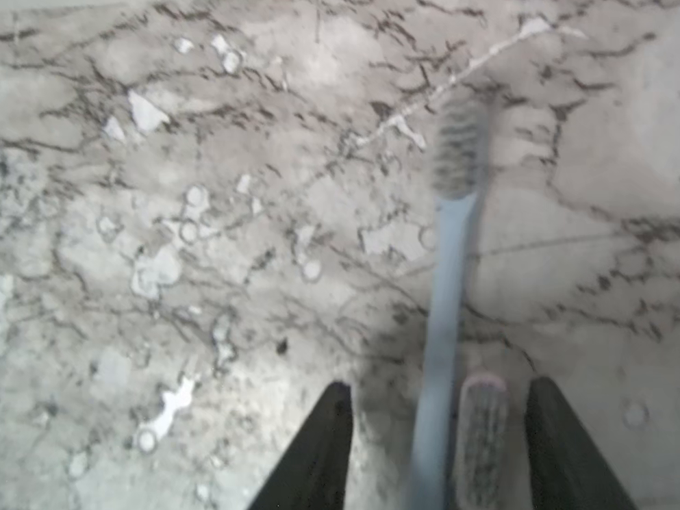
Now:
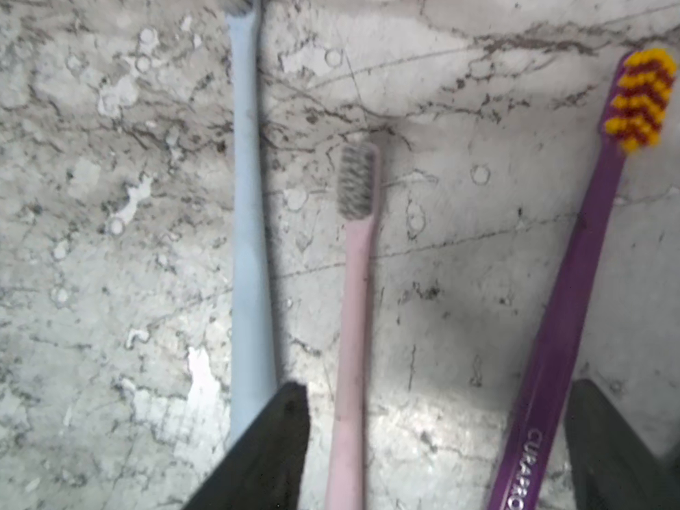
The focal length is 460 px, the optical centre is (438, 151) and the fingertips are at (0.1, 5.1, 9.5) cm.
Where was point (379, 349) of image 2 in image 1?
out of view
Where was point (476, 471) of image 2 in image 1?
out of view
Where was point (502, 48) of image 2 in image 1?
[663, 237]
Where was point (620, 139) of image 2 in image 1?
out of view
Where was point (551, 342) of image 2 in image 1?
out of view
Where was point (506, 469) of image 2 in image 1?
out of view
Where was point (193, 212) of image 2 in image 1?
[243, 432]
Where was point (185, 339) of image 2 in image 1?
out of view
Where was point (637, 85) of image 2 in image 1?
out of view
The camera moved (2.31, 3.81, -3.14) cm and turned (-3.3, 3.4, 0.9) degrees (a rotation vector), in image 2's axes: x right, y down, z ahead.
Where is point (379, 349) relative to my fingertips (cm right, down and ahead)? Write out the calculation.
In image 1: out of view, so can't triangulate
Estimated depth ≈ 13.1 cm
Right of the camera ≈ -1.7 cm
Down from the camera ≈ 5.3 cm
Offset = (right, down, depth) − fingertips = (-1.7, 5.3, 13.1) − (0.1, 5.1, 9.5) = (-1.8, 0.2, 3.6) cm
Between the fingers? no
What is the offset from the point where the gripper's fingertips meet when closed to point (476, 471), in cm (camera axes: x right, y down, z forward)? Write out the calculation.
In image 1: out of view, so can't triangulate
Estimated depth ≈ 12.7 cm
Right of the camera ≈ 1.1 cm
Down from the camera ≈ 8.2 cm
Offset = (right, down, depth) − fingertips = (1.1, 8.2, 12.7) − (0.1, 5.1, 9.5) = (1.0, 3.1, 3.2) cm
Between the fingers? no
